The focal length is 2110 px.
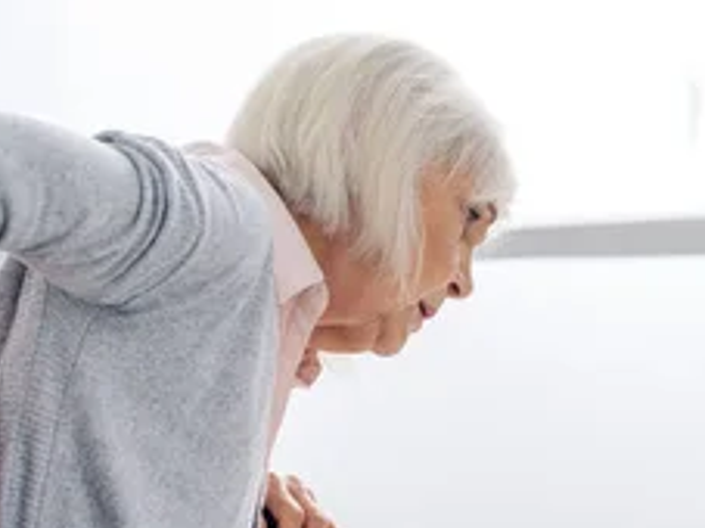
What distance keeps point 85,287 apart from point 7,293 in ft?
0.61

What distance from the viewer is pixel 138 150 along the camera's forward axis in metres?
1.46

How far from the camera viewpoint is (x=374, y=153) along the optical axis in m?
1.67

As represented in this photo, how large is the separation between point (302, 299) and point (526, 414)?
1629 millimetres

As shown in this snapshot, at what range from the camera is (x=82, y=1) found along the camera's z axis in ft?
11.4

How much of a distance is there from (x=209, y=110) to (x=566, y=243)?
24.6 inches

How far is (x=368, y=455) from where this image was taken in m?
3.30

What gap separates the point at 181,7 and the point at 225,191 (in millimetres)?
1971

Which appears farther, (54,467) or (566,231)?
(566,231)

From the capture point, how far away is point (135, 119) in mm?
3443

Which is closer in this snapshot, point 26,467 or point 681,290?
point 26,467

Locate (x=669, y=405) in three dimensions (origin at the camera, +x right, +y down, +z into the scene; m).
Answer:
(0.49, 0.22, 3.26)

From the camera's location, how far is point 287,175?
1.67 m

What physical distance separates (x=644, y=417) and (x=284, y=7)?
2.88 feet

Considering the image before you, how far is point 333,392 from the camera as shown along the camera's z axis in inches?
130

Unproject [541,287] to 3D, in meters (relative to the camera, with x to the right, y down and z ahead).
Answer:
(0.30, 0.04, 3.28)

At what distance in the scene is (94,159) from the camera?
1.40 meters

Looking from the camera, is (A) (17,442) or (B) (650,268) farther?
(B) (650,268)

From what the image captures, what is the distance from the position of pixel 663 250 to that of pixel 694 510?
16.1 inches

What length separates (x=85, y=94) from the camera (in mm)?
3456

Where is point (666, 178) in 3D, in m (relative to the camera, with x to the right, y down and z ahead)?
(0.51, -0.14, 3.43)
